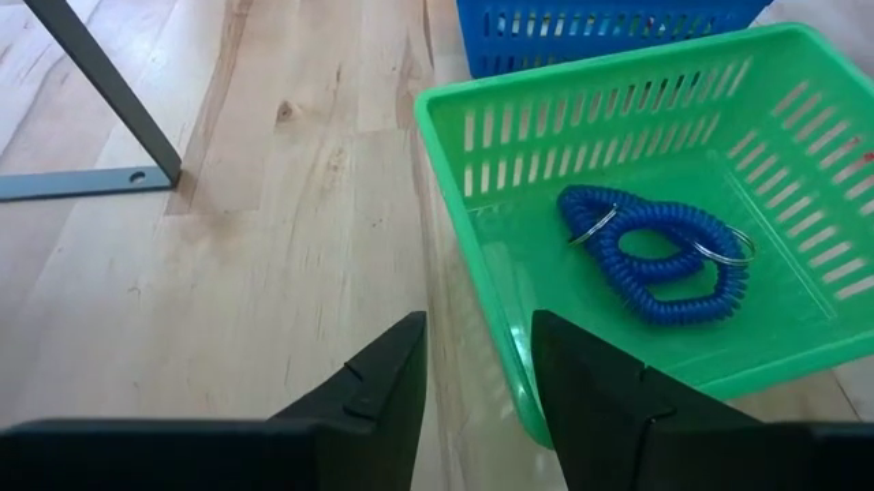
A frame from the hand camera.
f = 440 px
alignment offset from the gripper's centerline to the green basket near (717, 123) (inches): right: 4.2, up: 1.7
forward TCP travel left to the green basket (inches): 3.8
